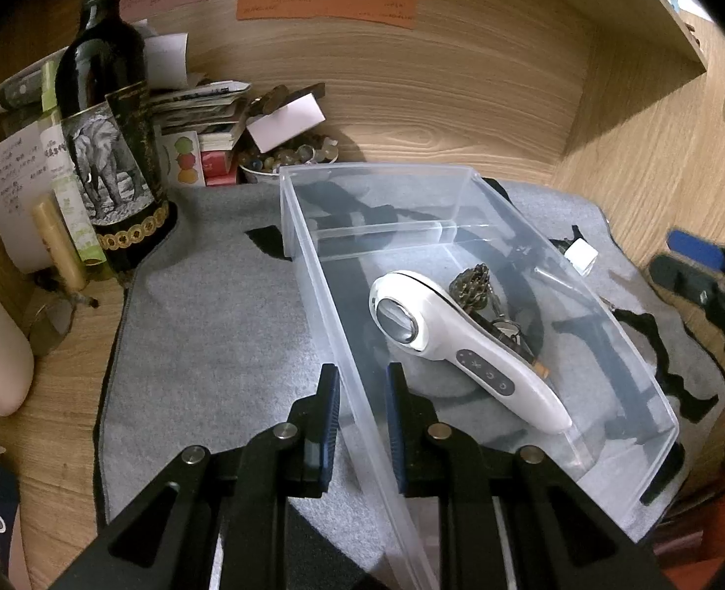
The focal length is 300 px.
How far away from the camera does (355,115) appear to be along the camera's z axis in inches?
12.97

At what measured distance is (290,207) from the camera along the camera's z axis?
0.162 metres

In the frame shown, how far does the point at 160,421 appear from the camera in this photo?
135 millimetres

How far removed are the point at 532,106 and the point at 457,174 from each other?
29.0 cm

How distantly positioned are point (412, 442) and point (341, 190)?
0.180 metres

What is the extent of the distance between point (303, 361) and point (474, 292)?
0.127 meters

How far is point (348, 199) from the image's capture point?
0.217 m

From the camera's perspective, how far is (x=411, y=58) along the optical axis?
28.3 cm

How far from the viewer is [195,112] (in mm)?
184

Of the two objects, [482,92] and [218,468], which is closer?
[218,468]

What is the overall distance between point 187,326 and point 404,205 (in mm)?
188

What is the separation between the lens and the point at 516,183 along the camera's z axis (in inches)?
15.45

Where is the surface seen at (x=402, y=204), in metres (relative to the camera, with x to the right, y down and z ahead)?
(0.032, -0.073, 0.236)

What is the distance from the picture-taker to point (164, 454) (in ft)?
0.403

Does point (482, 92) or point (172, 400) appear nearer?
point (172, 400)

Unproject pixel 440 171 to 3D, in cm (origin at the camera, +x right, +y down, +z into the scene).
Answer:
(6.3, -9.9, 22.3)

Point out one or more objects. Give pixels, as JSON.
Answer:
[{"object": "bin", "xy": [313, 253]}, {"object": "dark tube", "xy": [514, 341]}]
